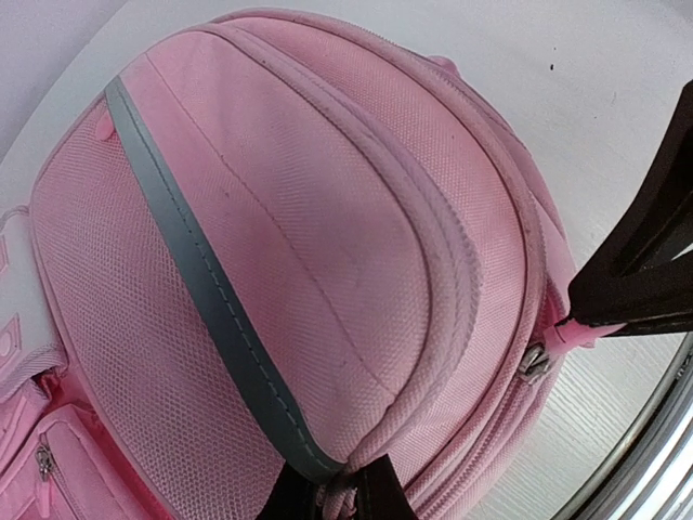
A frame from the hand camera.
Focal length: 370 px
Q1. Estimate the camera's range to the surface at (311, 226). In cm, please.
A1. 8.8 cm.

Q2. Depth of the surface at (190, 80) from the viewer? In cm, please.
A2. 11.0 cm.

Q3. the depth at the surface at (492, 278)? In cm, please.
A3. 9.1 cm.

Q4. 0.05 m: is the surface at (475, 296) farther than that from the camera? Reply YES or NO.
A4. YES.

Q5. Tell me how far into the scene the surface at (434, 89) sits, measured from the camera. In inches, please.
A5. 3.9 in.

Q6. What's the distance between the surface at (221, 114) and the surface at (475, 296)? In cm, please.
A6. 8.7 cm.

